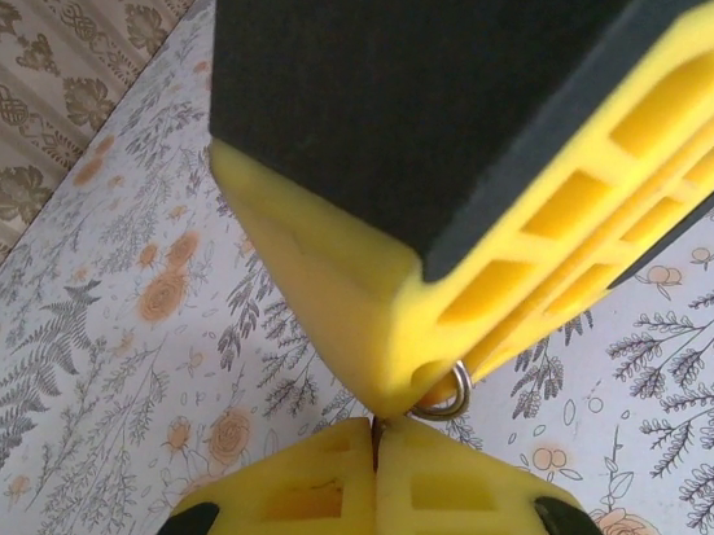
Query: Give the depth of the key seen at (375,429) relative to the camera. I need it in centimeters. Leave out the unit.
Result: 9
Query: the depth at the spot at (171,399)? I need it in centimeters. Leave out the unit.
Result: 32
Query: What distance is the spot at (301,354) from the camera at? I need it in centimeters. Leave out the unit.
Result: 30
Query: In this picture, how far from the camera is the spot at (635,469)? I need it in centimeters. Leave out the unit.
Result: 19
